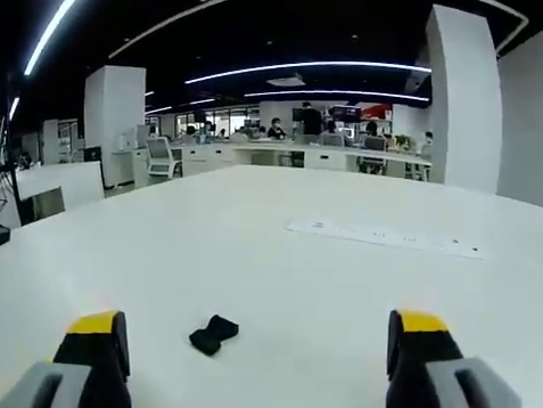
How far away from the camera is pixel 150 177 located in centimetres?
306.5

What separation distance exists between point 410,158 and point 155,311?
8.474 feet

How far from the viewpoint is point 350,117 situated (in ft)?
14.730

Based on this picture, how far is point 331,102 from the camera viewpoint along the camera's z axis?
182.69 inches

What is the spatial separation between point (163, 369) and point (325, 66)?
5.001 metres

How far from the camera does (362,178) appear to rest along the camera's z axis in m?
0.713

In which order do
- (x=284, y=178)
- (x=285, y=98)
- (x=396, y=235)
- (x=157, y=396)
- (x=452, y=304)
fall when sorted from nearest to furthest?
1. (x=157, y=396)
2. (x=452, y=304)
3. (x=396, y=235)
4. (x=284, y=178)
5. (x=285, y=98)

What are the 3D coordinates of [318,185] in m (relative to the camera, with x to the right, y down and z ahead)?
(0.118, -0.048, 0.601)

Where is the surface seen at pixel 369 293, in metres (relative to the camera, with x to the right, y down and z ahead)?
(0.083, 0.074, 0.180)

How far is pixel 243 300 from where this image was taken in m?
0.174

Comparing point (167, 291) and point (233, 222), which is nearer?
point (167, 291)

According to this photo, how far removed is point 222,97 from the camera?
4678 millimetres

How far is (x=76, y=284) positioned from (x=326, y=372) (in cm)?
22.4

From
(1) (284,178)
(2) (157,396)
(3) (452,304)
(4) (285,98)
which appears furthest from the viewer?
(4) (285,98)

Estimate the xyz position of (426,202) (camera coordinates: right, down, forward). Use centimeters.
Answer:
(35.2, -0.7, 46.3)

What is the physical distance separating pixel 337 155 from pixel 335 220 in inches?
78.29

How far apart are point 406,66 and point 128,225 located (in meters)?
4.888

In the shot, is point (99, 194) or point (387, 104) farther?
point (387, 104)

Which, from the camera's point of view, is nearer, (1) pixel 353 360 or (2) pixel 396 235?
(1) pixel 353 360

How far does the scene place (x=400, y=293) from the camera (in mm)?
175

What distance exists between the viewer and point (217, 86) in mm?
4590

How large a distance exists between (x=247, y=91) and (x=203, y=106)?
1.007 meters

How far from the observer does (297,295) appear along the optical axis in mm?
180
